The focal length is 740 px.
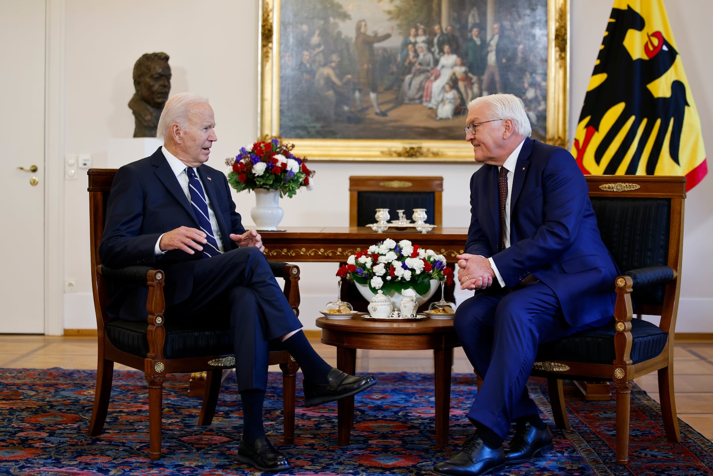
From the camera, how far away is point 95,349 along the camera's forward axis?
202 inches

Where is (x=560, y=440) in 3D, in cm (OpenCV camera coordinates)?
(80, 79, 292)

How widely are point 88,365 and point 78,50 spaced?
2528 mm

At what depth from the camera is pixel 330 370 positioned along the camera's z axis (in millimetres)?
2646

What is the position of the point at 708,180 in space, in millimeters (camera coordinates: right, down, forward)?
(2629, -430, 5547)

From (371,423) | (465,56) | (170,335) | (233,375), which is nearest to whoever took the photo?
(170,335)

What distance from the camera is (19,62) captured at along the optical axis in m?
5.64

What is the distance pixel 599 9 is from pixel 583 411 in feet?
11.2

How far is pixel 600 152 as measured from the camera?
16.5ft

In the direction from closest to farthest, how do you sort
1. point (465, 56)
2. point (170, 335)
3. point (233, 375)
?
point (170, 335) < point (233, 375) < point (465, 56)

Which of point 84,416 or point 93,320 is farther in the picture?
point 93,320

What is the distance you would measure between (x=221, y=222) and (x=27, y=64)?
11.3 feet

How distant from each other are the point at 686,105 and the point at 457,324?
312cm

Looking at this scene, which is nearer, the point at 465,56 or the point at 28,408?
the point at 28,408

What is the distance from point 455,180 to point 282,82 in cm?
152

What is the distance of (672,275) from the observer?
2846 millimetres

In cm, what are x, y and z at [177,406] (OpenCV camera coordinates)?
(-83, 78, 346)

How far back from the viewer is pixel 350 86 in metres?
5.64

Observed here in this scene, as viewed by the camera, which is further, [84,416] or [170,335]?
[84,416]

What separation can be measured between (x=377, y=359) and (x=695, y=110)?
8.79 ft

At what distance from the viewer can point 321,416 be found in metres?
3.30

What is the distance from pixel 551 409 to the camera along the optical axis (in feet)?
11.4

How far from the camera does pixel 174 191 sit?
289 centimetres
